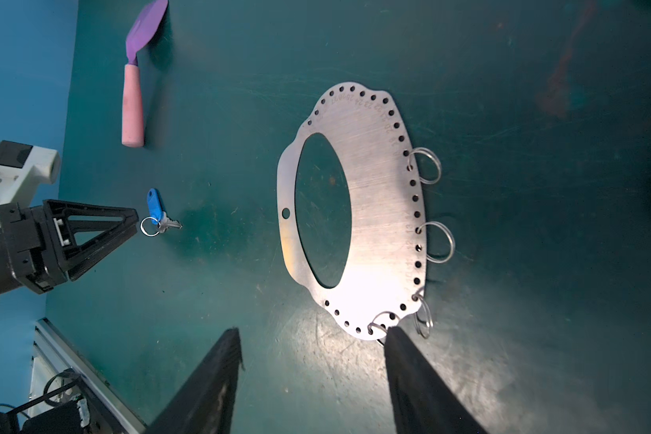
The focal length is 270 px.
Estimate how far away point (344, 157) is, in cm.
20.0
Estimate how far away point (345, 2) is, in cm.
21.1
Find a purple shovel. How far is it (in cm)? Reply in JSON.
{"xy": [142, 32], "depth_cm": 36.2}
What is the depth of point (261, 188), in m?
0.24
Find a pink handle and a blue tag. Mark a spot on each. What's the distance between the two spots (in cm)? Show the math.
Pink handle: pixel (131, 88), depth ≈ 35.4 cm
Blue tag: pixel (153, 196), depth ≈ 34.3 cm
Gap across the image ≈ 14.0 cm
Depth gap = 35.4 - 34.3 = 1.1 cm
Distance = sqrt(gap across the image^2 + depth gap^2) = sqrt(14.0^2 + 1.1^2) = 14.0 cm
